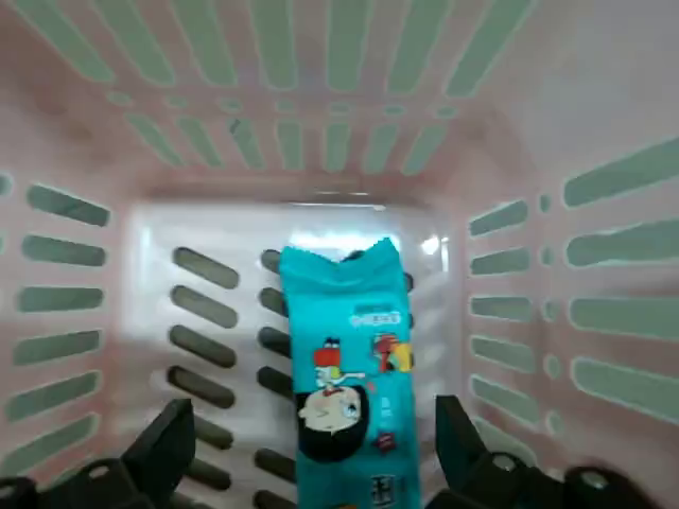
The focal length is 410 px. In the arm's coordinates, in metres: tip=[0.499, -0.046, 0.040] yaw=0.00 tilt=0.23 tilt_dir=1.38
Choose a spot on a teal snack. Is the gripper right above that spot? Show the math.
Teal snack: pixel (357, 360)
Where the gripper would land: (318, 400)
Offset right in the image ≈ 0.014 m
Offset up in the image ≈ 0.015 m
Image right, in the arm's axes = (cos(yaw), sin(yaw)) = (cos(0.00), sin(0.00)) = (1.000, 0.000)
Image up, in the arm's axes = (-sin(yaw), cos(yaw)) = (0.000, 1.000)
Move = offset right · image right + offset up · image up = 0.014 · (1.000, 0.000) + 0.015 · (0.000, 1.000) = (0.014, 0.015) m
Target = tip + move = (0.499, -0.046) + (0.014, 0.015) = (0.513, -0.031) m
Distance to move = √(0.014² + 0.015²) = 0.021 m
Lined up (within 0.02 m)? 0.021 ≥ 0.02, so no
